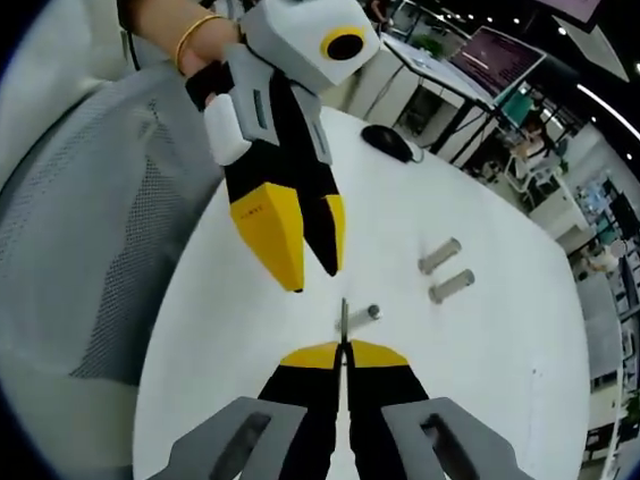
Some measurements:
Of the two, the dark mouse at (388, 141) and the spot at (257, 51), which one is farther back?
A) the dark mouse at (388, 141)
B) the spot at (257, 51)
A
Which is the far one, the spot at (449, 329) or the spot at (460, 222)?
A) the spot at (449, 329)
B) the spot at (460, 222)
B
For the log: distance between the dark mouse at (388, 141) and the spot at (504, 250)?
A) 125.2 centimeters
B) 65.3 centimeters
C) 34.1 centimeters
C
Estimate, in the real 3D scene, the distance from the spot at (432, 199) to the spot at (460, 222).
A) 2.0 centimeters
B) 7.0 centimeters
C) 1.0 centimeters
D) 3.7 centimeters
B
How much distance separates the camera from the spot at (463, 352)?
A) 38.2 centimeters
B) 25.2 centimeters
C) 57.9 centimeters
B
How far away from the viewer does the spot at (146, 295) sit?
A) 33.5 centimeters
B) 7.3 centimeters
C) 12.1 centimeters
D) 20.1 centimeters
D
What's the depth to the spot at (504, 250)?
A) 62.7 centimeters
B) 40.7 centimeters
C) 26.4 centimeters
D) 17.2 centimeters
B
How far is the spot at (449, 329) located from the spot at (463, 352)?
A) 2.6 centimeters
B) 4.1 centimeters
B
